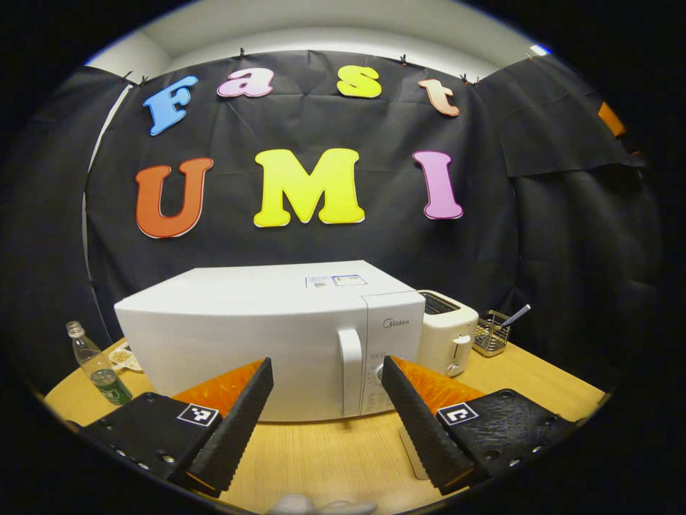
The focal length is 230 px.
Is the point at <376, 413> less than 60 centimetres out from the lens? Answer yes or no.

yes

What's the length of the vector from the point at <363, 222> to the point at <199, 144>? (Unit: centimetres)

It comes to 63.0 centimetres.

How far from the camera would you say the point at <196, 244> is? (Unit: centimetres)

The camera is 58.6 centimetres from the point at <196, 244>.

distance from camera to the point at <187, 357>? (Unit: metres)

Roughly 0.196 metres.

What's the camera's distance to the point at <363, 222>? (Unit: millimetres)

The depth is 708 millimetres.

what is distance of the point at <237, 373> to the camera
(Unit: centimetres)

Somewhere near 10.8 centimetres.

